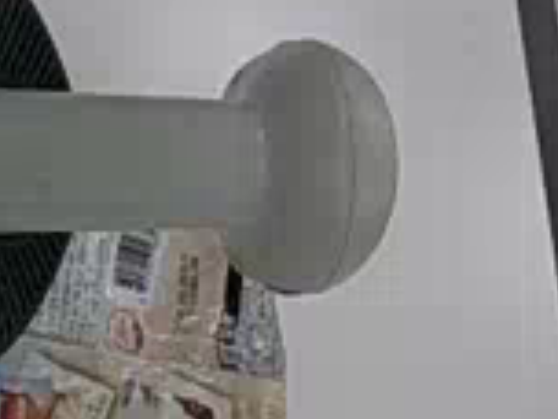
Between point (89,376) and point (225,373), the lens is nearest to point (89,376).
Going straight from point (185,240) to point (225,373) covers 5.1 cm.
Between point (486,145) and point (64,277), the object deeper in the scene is point (486,145).
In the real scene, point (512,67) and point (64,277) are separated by 46.0 cm, point to point.
